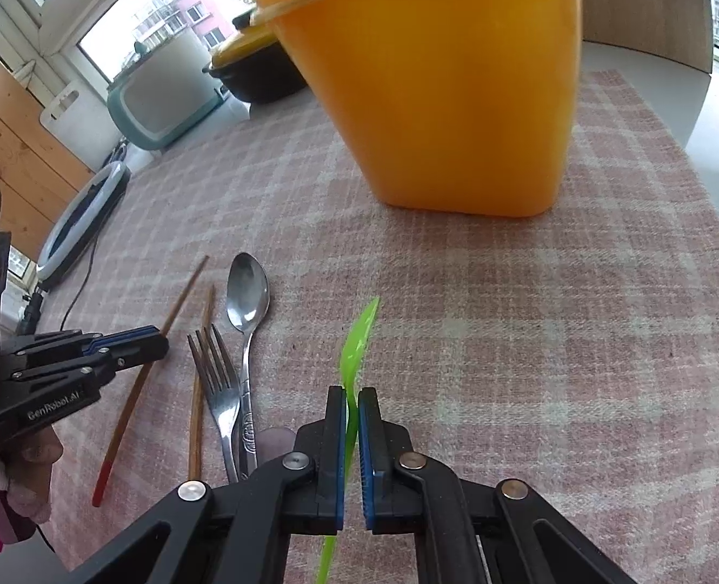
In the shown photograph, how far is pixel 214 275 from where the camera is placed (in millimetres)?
225

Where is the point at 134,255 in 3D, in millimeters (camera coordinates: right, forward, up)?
(-233, 289, 41)

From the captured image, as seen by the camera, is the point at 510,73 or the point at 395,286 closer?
the point at 510,73

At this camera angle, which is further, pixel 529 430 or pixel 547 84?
pixel 529 430

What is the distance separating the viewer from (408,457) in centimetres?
7.9

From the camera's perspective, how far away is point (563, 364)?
12.5 centimetres

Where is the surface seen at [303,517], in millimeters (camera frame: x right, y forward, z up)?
(-12, 62, -51)

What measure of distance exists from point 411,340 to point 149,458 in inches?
7.25

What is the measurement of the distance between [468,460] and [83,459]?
0.30 meters

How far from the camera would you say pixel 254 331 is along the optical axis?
187 mm

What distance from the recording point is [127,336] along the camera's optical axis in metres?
0.18

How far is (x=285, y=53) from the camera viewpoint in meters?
0.30

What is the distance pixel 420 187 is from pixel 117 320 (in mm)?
280

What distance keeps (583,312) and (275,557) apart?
0.15m

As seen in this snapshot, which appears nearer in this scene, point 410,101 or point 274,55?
point 410,101

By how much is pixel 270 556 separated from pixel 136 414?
0.21 m

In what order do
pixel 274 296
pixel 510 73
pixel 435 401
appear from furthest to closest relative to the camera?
1. pixel 274 296
2. pixel 435 401
3. pixel 510 73

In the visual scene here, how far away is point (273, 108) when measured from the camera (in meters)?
0.34

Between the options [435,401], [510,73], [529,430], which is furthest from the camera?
[435,401]

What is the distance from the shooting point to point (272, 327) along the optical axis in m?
0.18

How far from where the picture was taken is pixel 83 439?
196mm

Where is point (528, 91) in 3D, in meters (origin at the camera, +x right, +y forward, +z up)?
(0.064, 0.096, 0.075)

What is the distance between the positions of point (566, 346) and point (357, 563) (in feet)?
0.44
